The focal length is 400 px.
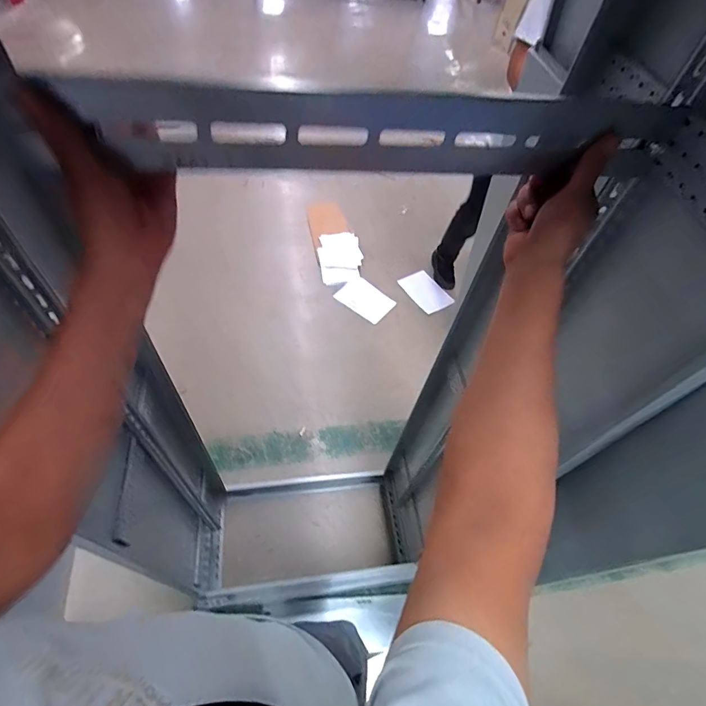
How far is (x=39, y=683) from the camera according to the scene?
0.228 meters

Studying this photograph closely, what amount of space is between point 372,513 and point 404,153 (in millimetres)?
1388

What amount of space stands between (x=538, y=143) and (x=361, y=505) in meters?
1.395

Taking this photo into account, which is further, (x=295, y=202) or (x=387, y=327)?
(x=295, y=202)

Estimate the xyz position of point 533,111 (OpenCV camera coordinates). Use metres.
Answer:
(0.161, -0.215, 0.359)

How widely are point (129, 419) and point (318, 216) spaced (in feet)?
6.608

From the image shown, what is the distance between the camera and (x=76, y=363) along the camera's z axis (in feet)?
1.152

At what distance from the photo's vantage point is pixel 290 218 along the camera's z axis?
8.052ft

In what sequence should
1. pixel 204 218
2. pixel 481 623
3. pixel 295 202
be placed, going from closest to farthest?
pixel 481 623, pixel 204 218, pixel 295 202

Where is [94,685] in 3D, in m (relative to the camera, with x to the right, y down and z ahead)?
(-0.153, 0.196, 0.240)

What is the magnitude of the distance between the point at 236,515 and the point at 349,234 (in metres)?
1.669

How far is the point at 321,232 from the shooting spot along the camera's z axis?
243.8 centimetres

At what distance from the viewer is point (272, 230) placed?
2351 millimetres

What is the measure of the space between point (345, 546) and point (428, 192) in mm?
1995

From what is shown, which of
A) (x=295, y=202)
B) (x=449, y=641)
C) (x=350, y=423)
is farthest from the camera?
(x=295, y=202)

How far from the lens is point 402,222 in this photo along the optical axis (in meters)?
2.519

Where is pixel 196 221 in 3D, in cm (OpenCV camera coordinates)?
(-85.4, -71.3, 220.0)

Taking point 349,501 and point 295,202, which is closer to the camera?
point 349,501

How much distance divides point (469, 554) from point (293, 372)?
5.783 ft

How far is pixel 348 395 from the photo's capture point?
1927 millimetres

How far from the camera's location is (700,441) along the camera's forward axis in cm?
44.5

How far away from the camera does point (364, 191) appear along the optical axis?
253.0 cm

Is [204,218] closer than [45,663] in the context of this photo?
No
